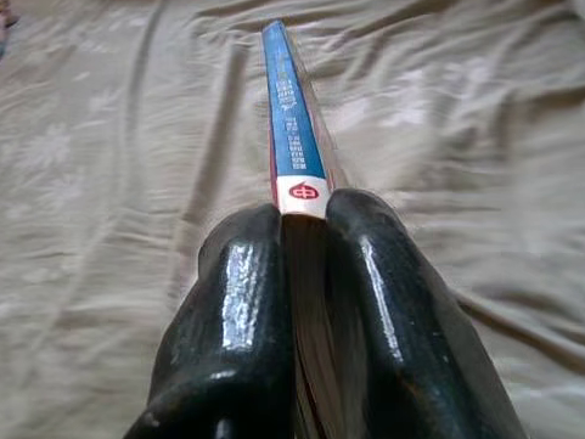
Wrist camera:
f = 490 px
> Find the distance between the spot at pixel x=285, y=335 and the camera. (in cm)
6.1 cm
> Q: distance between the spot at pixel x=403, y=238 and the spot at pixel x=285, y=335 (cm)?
2.5 cm
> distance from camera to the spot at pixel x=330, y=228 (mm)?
83 mm
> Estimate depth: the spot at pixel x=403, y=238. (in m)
0.075 m
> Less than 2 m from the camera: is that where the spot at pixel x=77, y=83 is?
yes
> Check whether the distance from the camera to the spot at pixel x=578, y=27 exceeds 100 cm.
no
